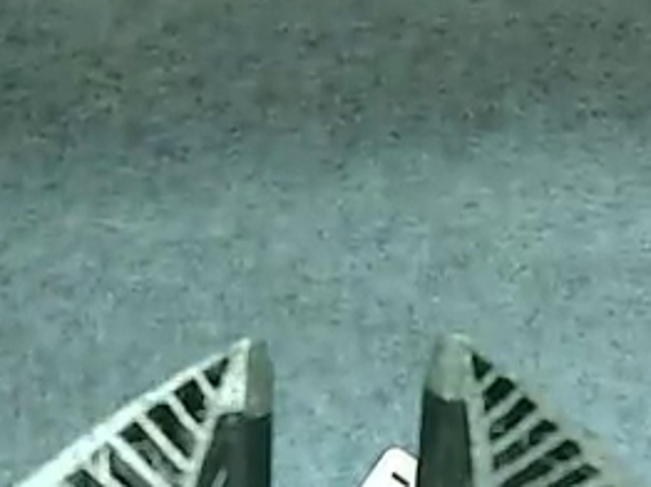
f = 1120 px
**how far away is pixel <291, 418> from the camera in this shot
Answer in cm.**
39.4

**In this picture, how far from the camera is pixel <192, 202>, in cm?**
42.9

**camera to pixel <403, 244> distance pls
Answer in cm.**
42.6

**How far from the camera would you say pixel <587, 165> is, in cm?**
44.6

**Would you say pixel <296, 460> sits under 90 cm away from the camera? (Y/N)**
Y.

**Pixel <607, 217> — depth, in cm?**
43.6

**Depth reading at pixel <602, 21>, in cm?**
47.9

